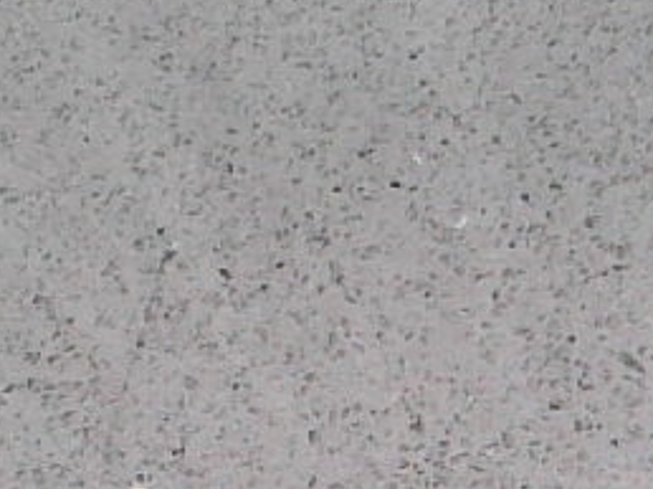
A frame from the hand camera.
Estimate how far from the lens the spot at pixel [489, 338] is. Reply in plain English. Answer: The estimated depth of the spot at pixel [489, 338] from the camera is 29.0 cm.
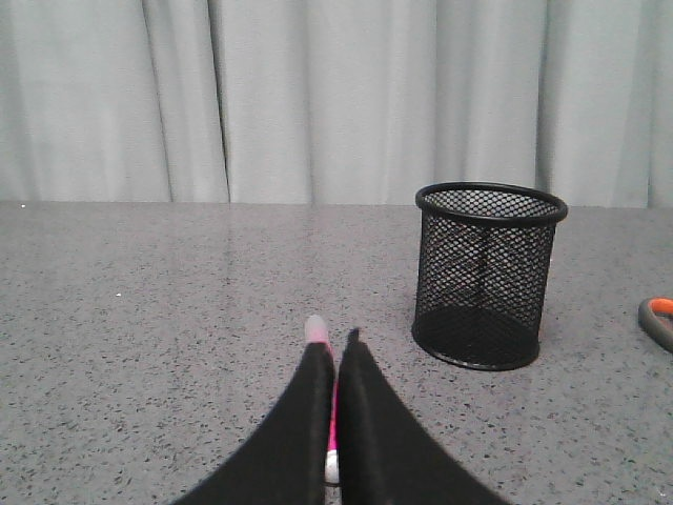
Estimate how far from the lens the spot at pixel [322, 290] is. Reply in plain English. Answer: The estimated depth of the spot at pixel [322, 290] from the camera is 41.7 cm.
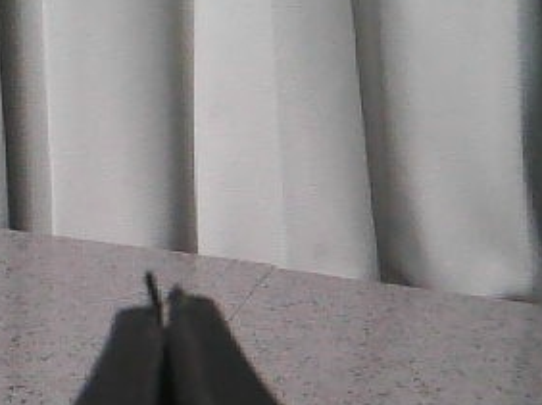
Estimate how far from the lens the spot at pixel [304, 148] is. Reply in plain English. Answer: The estimated depth of the spot at pixel [304, 148] from the camera is 63.6 cm.
